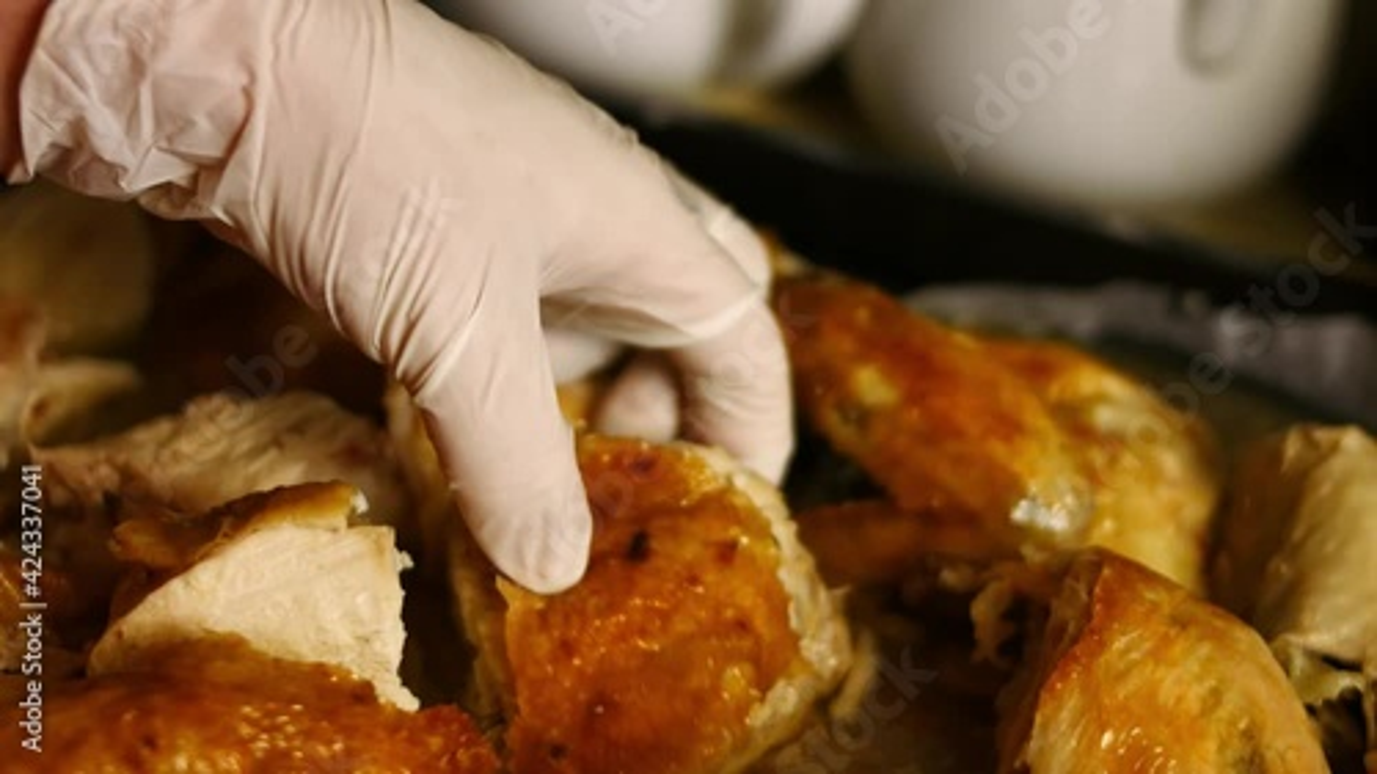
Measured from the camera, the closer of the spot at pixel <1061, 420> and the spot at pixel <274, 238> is the spot at pixel <274, 238>.
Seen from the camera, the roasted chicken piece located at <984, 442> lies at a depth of 0.61 meters.
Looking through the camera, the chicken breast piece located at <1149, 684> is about 0.54 meters away.
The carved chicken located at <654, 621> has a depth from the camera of 0.56 meters.
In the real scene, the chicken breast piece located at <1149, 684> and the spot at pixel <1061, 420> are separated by 0.11 meters, point to point.
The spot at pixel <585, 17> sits 0.74 meters from the camera.
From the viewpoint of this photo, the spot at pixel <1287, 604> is 0.59 meters away.
